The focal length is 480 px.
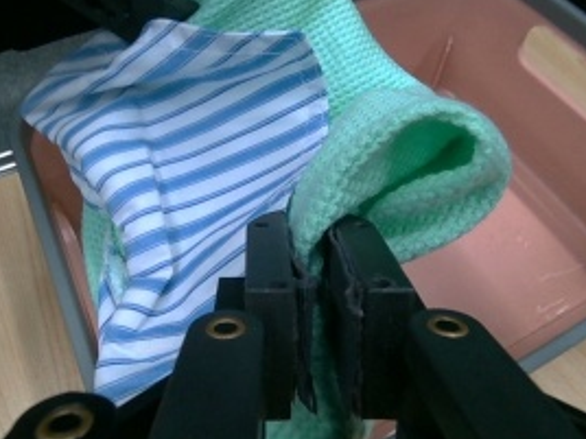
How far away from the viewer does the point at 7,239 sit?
257 millimetres

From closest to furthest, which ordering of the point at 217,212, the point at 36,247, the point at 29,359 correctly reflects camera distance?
the point at 217,212 → the point at 29,359 → the point at 36,247

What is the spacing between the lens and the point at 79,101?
0.426ft

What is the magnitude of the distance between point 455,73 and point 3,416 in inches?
12.67

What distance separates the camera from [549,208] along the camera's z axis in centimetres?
28.4

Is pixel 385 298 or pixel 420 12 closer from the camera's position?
pixel 385 298

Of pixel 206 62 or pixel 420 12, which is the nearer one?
pixel 206 62

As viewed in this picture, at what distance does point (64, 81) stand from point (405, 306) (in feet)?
0.367

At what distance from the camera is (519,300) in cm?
25.5

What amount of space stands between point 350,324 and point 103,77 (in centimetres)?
9.9

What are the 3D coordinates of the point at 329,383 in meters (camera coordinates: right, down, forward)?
(0.007, 0.031, 0.090)

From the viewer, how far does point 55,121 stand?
0.129 m

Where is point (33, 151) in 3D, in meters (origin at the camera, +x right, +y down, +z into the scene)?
(-0.106, -0.028, 0.188)

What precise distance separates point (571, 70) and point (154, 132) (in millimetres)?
230

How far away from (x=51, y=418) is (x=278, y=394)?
3.4 cm

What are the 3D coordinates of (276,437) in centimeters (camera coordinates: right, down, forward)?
(-0.3, 4.0, 8.8)

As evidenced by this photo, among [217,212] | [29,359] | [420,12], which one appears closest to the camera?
[217,212]

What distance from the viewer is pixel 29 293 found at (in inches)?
9.49

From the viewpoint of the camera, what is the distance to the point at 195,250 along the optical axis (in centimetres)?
11.6

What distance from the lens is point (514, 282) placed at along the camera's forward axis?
0.260 m

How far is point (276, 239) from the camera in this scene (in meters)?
0.092

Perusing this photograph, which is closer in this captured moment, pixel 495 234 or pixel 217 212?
pixel 217 212

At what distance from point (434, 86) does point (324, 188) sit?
27.1 cm
